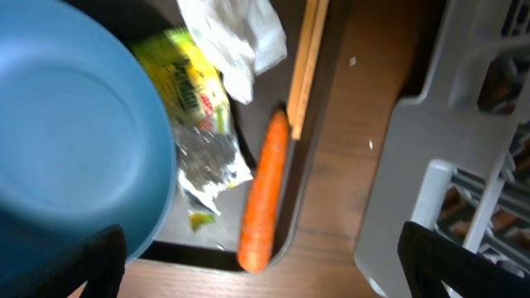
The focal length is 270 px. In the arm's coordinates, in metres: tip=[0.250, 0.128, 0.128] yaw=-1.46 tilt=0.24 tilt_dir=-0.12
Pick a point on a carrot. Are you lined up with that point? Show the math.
Carrot: pixel (264, 194)
Spot straight below the gripper: (254, 158)
Offset right in the picture ≈ 0.007 m
Offset up in the picture ≈ -0.026 m
Picture right, in the arm's axes = (cos(yaw), sin(yaw)) = (cos(-1.46), sin(-1.46)) = (0.111, -0.994)
Picture up, in the arm's axes = (-sin(yaw), cos(yaw)) = (0.994, 0.111)
Move = offset right × picture right + offset up × picture up = 0.007 × (0.111, -0.994) + (-0.026) × (0.994, 0.111) = (-0.025, -0.010) m
Target = tip + move = (0.250, 0.128) + (-0.025, -0.010) = (0.225, 0.118) m
Length of the move = √((-0.025)² + (-0.010)²) = 0.027 m
Lined up (within 0.02 m)? 0.027 ≥ 0.02, so no
